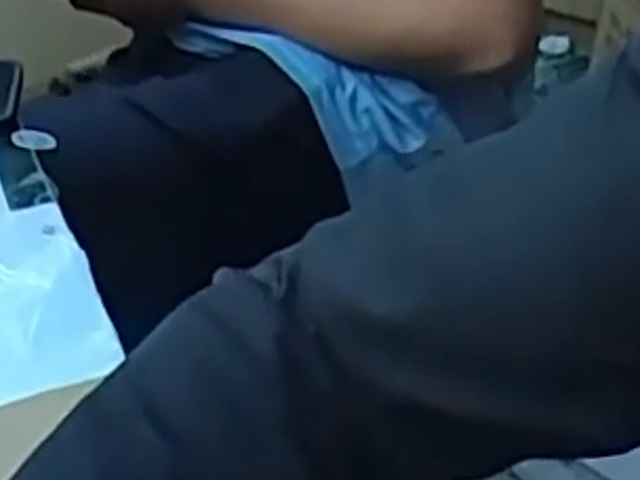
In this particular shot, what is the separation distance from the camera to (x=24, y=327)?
0.55 meters

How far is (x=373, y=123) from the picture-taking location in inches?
36.64

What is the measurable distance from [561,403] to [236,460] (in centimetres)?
8.7

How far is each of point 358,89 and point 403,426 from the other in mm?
613

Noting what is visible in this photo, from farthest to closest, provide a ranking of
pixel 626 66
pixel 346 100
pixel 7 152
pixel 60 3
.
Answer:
1. pixel 60 3
2. pixel 346 100
3. pixel 7 152
4. pixel 626 66

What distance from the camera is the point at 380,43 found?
93.0cm

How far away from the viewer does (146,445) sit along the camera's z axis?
31.6cm

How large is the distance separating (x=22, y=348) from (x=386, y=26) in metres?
0.46

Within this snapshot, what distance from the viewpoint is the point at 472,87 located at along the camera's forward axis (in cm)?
94.1

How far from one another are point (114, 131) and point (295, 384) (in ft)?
1.82

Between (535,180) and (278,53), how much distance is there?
0.60m

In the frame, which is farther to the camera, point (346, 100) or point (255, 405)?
point (346, 100)

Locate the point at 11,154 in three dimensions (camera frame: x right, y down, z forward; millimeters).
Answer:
(-183, -51, 688)

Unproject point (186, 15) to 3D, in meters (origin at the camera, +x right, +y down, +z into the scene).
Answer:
(-0.113, -0.190, 0.993)

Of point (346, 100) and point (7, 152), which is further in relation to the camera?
point (346, 100)

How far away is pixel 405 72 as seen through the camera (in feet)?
3.11

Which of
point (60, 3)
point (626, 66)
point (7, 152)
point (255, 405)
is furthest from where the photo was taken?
point (60, 3)

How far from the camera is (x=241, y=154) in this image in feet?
2.91

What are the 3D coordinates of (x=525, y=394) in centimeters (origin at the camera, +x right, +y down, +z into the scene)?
(5.4, 4.1, 31.8)

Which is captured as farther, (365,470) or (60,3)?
(60,3)

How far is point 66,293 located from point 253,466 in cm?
27.0

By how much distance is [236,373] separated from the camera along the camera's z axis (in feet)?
1.09

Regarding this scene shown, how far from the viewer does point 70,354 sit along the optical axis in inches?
21.17
